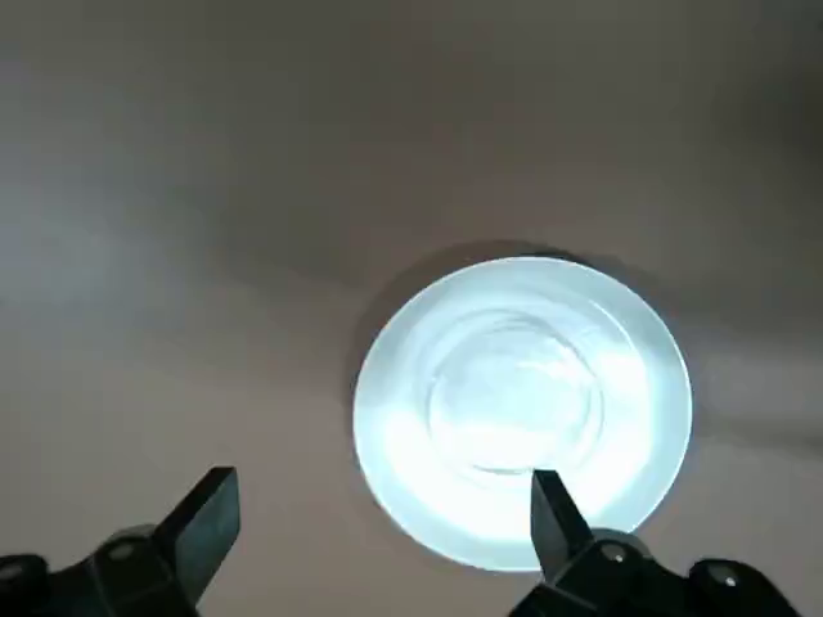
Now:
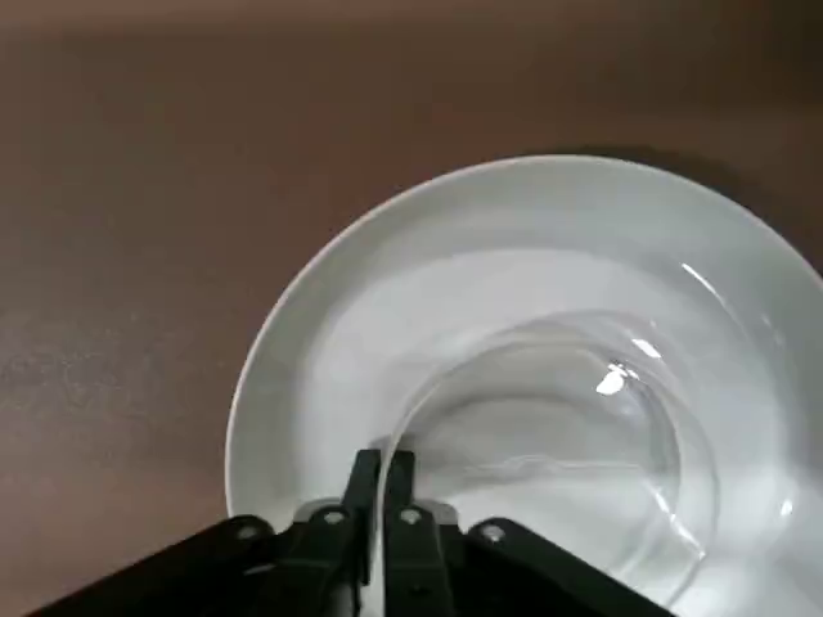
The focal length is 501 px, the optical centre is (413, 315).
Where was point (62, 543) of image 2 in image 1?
[233, 406]
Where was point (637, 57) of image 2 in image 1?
[620, 212]
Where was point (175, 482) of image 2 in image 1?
[308, 385]
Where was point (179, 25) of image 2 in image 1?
[378, 136]
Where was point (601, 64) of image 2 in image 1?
[600, 212]
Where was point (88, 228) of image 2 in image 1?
[296, 233]
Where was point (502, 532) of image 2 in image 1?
on the gripper
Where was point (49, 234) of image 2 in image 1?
[273, 231]
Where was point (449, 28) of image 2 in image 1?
[524, 174]
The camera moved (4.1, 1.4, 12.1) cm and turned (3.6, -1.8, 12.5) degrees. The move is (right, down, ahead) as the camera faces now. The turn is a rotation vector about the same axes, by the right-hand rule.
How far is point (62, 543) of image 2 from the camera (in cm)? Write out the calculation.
In image 1: (233, 406)
Lens distortion: small
With the camera's turn undone = (233, 406) rotated by (-3.6, 1.8, -12.5) degrees = (275, 473)
Parallax in x = 275 - 62 = 213 px
Pixels from centre = 275 - 413 = -138 px
Depth = (focal length * move right - pixels from centre * move ahead) / parallax = (501 * 4.1 - (-138) * 12.1) / 213 = (2054.1 - (-1669.8)) / 213 = 3723.9 / 213 = 17.5 cm
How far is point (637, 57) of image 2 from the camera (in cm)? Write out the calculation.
In image 1: (620, 212)
Lens distortion: small
With the camera's turn undone = (620, 212) rotated by (-3.6, 1.8, -12.5) degrees = (612, 199)
Parallax in y = 199 - 57 = 142 px
Pixels from centre = 199 - 315 = -116 px
Depth = (focal length * move down - pixels from centre * move ahead) / parallax = (501 * 1.4 - (-116) * 12.1) / 142 = (701.4 - (-1403.6)) / 142 = 2105 / 142 = 14.8 cm
